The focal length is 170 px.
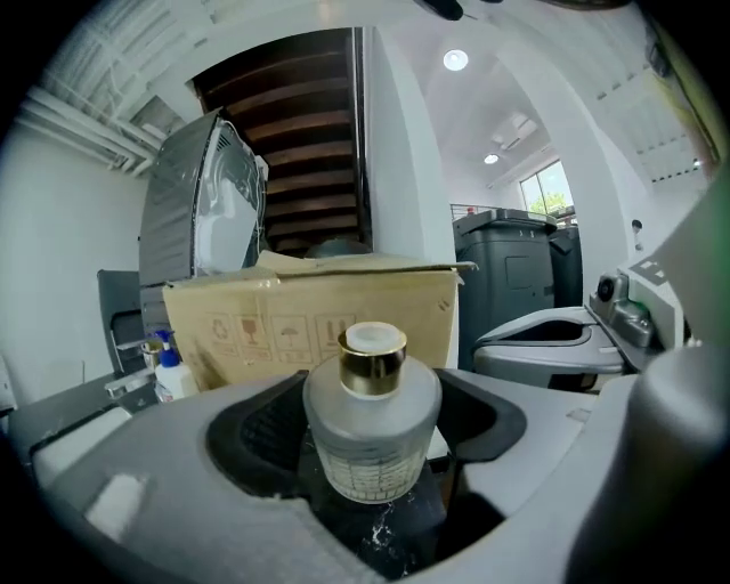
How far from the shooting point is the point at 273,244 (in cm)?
214.8

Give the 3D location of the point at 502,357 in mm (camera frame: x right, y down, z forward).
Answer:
(88, 45, 92)

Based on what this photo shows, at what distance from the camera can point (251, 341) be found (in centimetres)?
20.5

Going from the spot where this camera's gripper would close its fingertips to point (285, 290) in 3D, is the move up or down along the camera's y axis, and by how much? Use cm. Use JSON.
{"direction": "up", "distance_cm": 5.3}

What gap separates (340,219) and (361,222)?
0.279 meters

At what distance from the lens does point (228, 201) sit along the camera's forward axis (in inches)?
24.02

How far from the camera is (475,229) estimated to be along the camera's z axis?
57.3 cm

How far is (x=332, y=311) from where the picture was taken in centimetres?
19.9

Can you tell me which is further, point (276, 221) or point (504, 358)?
point (276, 221)

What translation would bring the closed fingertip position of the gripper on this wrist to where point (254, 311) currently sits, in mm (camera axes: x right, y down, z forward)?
(-153, -25, 87)

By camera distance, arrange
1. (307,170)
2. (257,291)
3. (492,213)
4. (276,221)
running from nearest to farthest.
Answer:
(257,291) < (492,213) < (307,170) < (276,221)

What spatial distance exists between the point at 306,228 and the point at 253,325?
2.033 m

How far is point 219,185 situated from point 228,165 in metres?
0.134

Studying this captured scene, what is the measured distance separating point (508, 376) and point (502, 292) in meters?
0.609

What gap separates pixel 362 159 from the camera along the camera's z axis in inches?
56.31

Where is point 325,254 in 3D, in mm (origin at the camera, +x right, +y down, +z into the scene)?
(-284, -233, 1121)

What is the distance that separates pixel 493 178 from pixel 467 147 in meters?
1.731

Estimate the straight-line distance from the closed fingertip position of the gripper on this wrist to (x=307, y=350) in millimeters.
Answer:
133

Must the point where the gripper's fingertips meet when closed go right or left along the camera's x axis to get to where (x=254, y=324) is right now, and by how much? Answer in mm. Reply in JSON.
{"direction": "left", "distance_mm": 156}

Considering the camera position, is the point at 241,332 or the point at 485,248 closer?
the point at 241,332

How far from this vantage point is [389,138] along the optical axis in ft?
2.005

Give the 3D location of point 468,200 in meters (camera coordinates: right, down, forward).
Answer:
(3.734, -3.347, 5.488)

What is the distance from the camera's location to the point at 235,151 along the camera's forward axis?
0.613m

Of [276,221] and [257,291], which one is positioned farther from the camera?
[276,221]

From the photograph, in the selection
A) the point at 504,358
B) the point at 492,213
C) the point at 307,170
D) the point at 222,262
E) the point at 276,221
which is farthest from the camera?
the point at 276,221

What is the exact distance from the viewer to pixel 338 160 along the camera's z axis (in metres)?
1.346

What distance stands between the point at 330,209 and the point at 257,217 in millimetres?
1069
